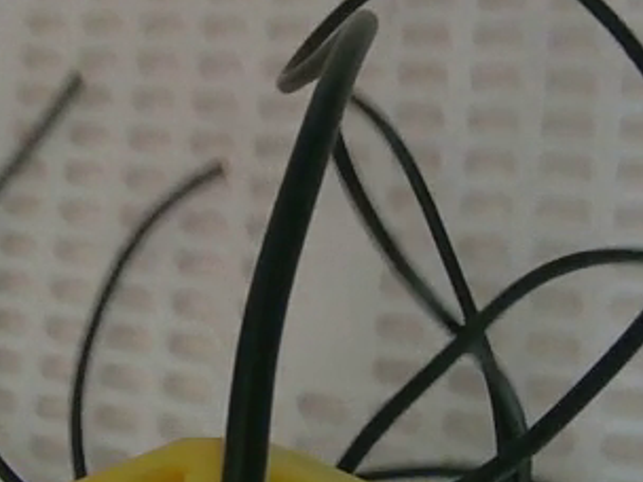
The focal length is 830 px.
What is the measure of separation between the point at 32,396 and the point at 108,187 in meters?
0.053

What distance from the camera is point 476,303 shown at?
0.184 m

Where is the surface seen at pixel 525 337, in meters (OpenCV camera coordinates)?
(0.042, 0.020, 0.182)

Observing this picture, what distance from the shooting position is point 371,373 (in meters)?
0.186

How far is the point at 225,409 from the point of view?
18.9cm

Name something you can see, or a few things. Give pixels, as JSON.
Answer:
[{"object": "black cable", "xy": [284, 290]}]

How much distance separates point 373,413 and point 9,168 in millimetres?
104

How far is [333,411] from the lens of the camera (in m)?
0.186

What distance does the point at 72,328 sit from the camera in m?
0.194

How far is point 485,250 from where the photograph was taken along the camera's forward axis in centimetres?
18.5

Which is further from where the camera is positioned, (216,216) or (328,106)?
(216,216)

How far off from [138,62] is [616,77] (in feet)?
0.353

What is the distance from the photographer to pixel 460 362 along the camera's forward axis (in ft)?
0.603

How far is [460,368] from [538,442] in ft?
0.068

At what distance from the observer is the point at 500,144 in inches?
7.31

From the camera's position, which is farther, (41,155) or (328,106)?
(41,155)

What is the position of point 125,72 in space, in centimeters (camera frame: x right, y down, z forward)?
(-4.8, -4.1, 19.6)
